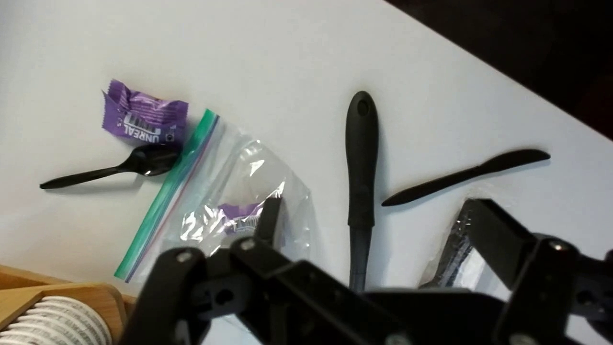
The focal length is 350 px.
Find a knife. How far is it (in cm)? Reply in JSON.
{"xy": [470, 174], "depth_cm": 32.7}
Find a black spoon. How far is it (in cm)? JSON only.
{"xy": [361, 186], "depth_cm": 30.4}
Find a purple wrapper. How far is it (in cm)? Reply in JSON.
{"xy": [143, 114], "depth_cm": 30.4}
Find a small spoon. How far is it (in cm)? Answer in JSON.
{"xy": [127, 166], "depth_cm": 31.7}
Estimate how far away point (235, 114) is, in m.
0.317
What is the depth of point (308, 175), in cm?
33.0
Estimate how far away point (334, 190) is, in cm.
33.3
